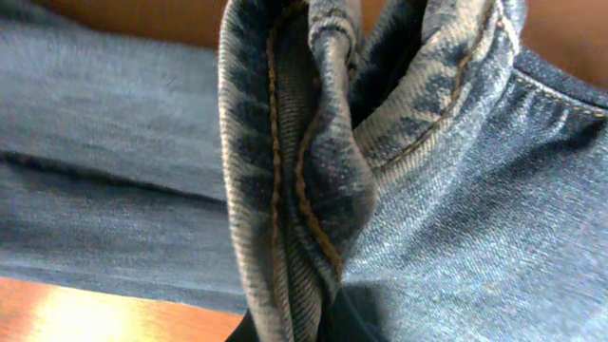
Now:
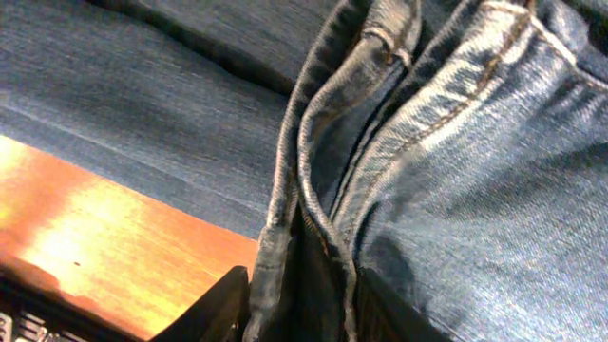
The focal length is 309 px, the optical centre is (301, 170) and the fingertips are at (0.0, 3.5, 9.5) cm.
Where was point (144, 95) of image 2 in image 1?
[9, 216]
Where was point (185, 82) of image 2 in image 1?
[33, 199]
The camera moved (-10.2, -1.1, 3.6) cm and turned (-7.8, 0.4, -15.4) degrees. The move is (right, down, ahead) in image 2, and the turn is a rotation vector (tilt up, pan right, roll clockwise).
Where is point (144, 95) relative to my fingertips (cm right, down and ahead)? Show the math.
Same point in image 1: (9, 216)
Lens distortion: small
With the camera's turn undone = (9, 216) rotated by (7.8, -0.4, 15.4) degrees = (7, 94)
Disparity in x = 7 - 144 = -137 px
Pixels from centre = 7 - 301 = -294 px
Depth = (focal length * move right - pixels from centre * move ahead) / disparity = (309 * (-10.2) - (-294) * 3.6) / (-137) = (-3151.8 - (-1058.4)) / (-137) = -2093.4 / (-137) = 15.3 cm
Right of the camera = (x - centre x) * depth / focal length = (144 - 301) * 15.3 / 309 = -7.8 cm
Down from the camera = (y - centre y) * depth / focal length = (95 - 170) * 15.3 / 309 = -3.7 cm
From the fingertips = (right, down, depth) - fingertips = (-7.8, -3.7, 15.3) - (0.0, 3.5, 9.5) = (-7.8, -7.2, 5.8) cm
Is that point where the fingertips would close? no
